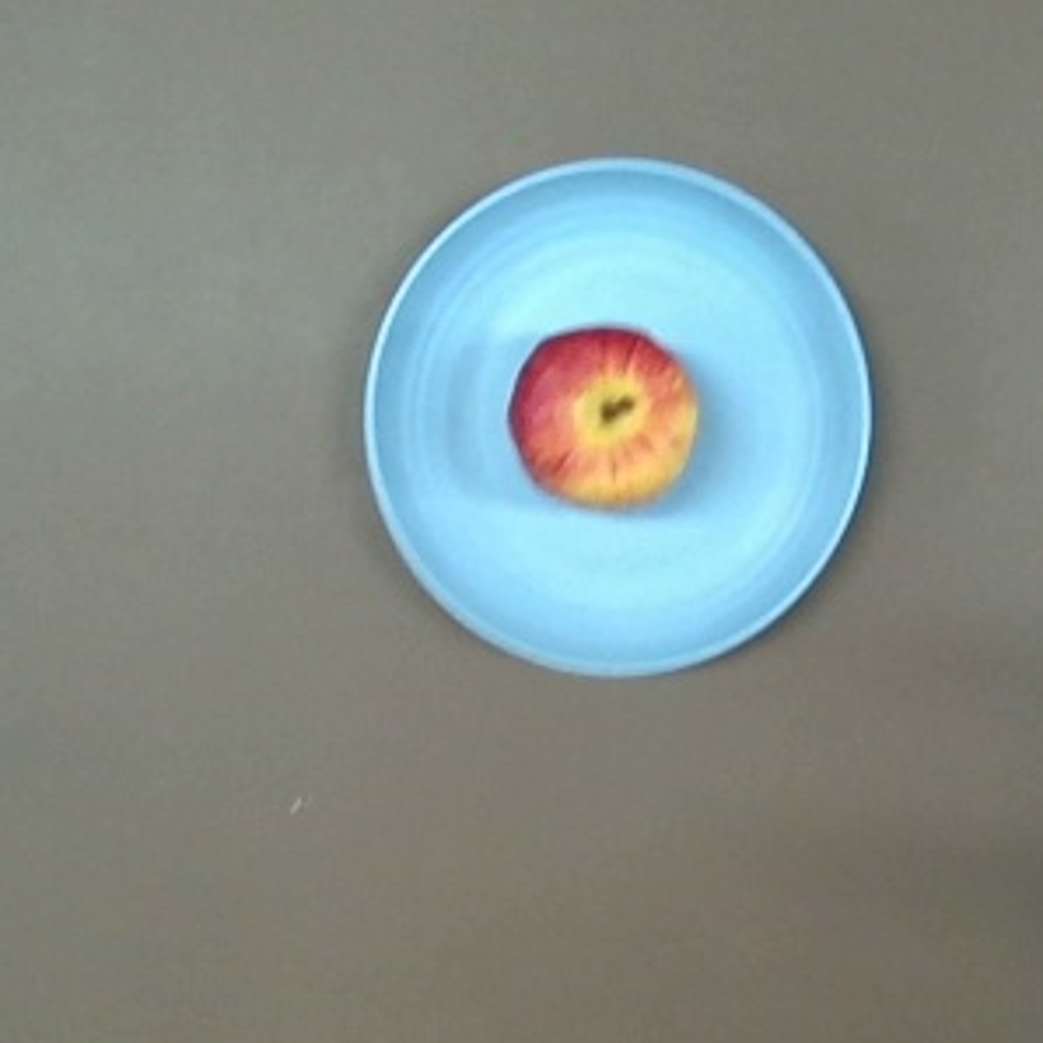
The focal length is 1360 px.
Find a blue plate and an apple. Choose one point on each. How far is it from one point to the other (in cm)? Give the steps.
Blue plate: pixel (663, 250), depth ≈ 53.7 cm
Apple: pixel (600, 397), depth ≈ 49.0 cm
Gap in the image plane ≈ 7.3 cm
Depth gap = 53.7 - 49.0 = 4.7 cm
Straight-line distance = √(gap in the image plane² + depth gap²) = √(7.3² + 4.7²) = 8.7 cm
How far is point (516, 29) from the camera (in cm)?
53.0
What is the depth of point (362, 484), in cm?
56.3
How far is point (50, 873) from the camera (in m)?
0.595
